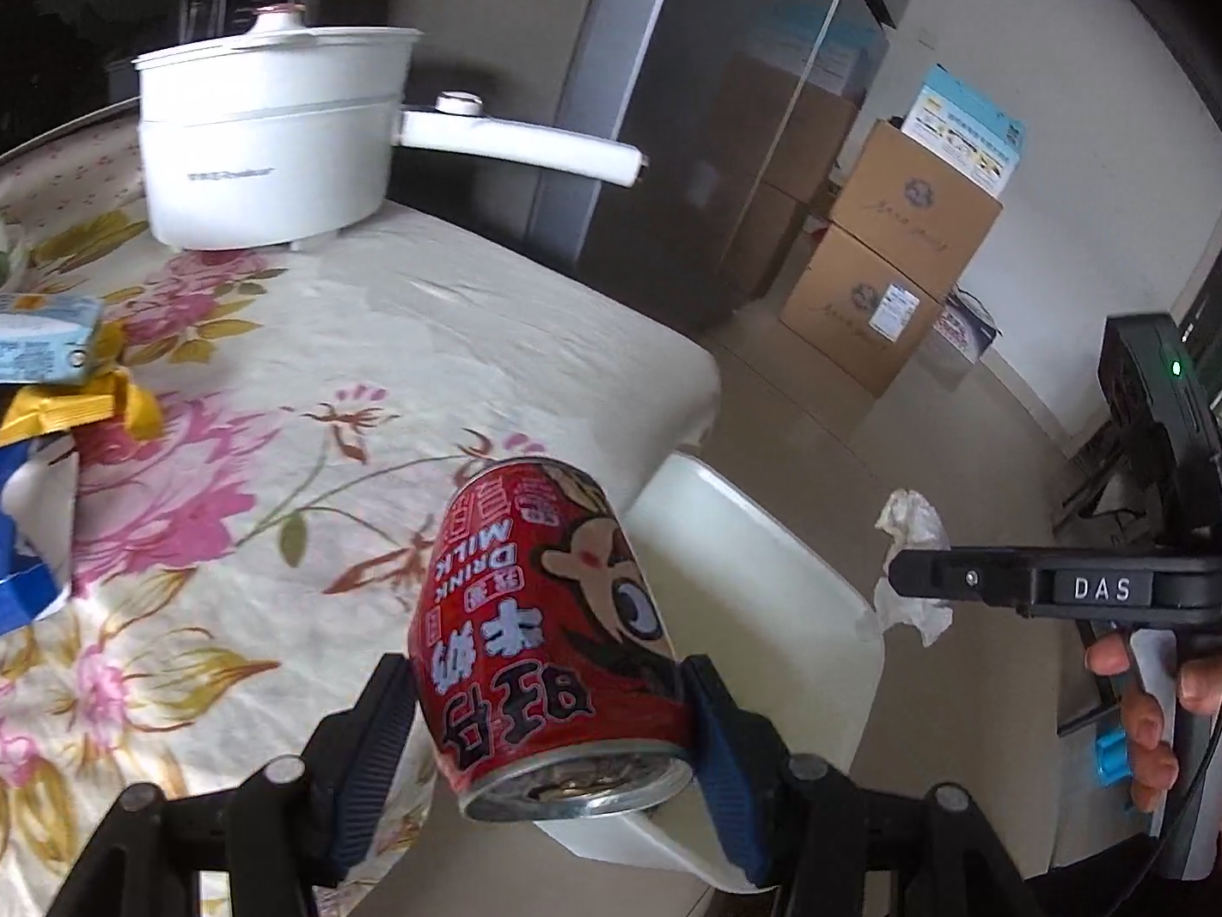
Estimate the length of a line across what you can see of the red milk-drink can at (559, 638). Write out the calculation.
Physical size: about 5.3 cm
Edges: (416, 677), (657, 612)
Size in pixels = sqrt((657 - 416)^2 + (677 - 612)^2) = 250 px
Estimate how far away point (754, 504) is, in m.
0.34
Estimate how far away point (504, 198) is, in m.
0.49
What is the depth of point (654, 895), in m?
0.41
